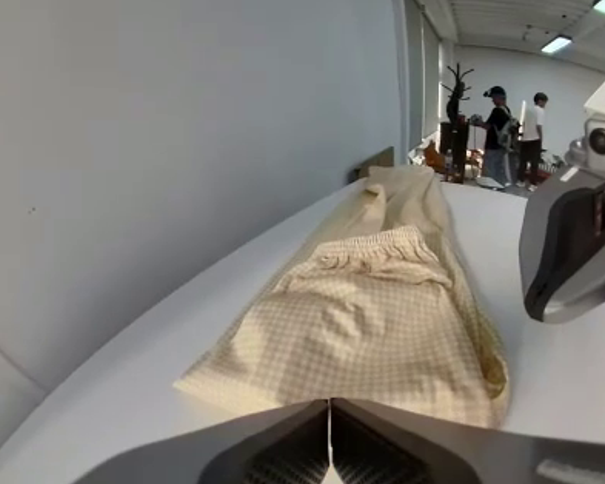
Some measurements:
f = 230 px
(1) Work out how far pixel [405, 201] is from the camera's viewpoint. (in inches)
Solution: 17.8 inches
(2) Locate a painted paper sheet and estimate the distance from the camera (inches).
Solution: no painted paper sheet visible
